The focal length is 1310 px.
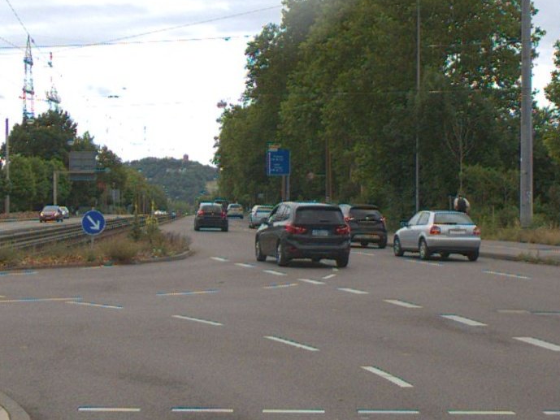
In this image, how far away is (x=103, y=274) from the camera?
95.7 ft

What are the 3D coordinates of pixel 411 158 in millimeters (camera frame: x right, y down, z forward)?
(6784, -2524, 67806)

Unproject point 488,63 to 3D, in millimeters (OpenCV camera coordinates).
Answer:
(10780, -7244, 68345)

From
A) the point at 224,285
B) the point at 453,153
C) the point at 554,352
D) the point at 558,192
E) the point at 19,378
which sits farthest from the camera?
the point at 453,153

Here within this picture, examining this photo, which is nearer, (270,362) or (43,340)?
(270,362)

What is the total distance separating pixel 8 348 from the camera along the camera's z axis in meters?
14.4

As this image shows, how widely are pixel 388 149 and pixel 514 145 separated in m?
8.89

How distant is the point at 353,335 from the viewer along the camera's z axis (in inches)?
644

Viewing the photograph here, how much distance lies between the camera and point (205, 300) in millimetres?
21422

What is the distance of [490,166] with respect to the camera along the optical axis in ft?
189

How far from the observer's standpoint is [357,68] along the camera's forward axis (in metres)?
73.7

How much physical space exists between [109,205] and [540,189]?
35.6 meters

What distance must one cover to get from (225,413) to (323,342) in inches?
217

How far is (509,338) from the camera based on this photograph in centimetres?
1625

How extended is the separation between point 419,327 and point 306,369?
4966mm

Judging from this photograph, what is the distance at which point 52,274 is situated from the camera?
29.0 metres

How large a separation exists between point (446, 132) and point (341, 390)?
51829mm

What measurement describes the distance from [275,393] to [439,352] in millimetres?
3700

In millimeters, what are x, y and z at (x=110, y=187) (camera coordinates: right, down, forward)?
(-4289, -540, 32952)

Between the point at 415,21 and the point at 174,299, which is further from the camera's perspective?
the point at 415,21

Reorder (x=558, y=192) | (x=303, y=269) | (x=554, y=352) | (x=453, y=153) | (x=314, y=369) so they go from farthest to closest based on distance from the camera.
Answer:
(x=453, y=153) > (x=558, y=192) > (x=303, y=269) > (x=554, y=352) > (x=314, y=369)

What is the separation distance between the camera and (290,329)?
1712 cm

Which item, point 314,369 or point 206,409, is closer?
point 206,409
